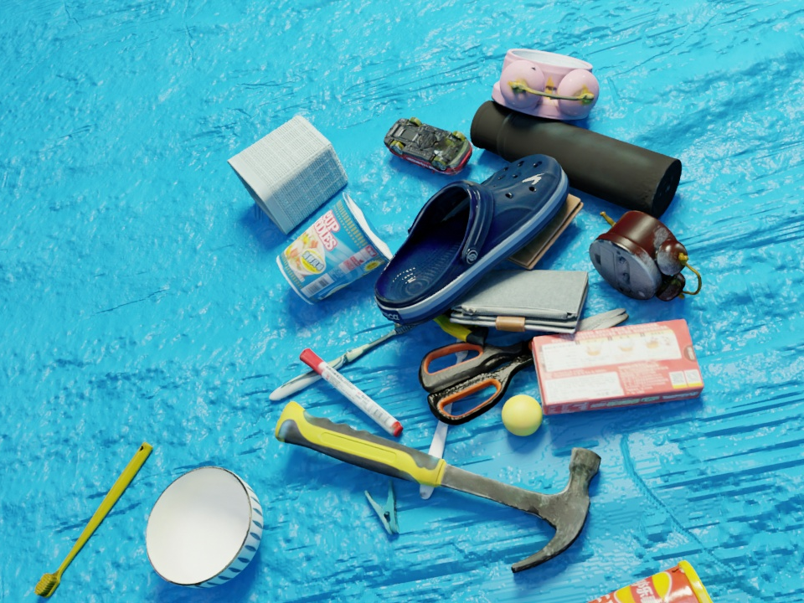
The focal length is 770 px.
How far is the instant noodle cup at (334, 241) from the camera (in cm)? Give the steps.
Edge pixels: (290, 285), (370, 226)
True size across the view ~ 11.5 cm
Size in the image = sqrt((370 - 290)**2 + (285 - 226)**2) = 99 px
Distance from the camera = focal length * true size / size in the image = 770 * 11.5 / 99 = 89.4 cm
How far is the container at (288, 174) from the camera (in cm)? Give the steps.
Edge pixels: (253, 198), (332, 144)
True size across the view ~ 12.0 cm
Size in the image = sqrt((332 - 253)**2 + (198 - 144)**2) = 96 px
Distance from the camera = focal length * true size / size in the image = 770 * 12.0 / 96 = 96.2 cm
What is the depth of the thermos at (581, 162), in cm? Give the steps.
Edge pixels: (472, 123), (676, 191)
True size across the view ~ 24.6 cm
Size in the image = sqrt((676 - 472)**2 + (191 - 123)**2) = 215 px
Distance from the camera = focal length * true size / size in the image = 770 * 24.6 / 215 = 88.1 cm
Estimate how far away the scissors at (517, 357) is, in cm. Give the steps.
Edge pixels: (419, 378), (627, 319)
True size across the view ~ 22.1 cm
Size in the image = sqrt((627 - 419)**2 + (378 - 319)**2) = 216 px
Distance from the camera = focal length * true size / size in the image = 770 * 22.1 / 216 = 78.8 cm
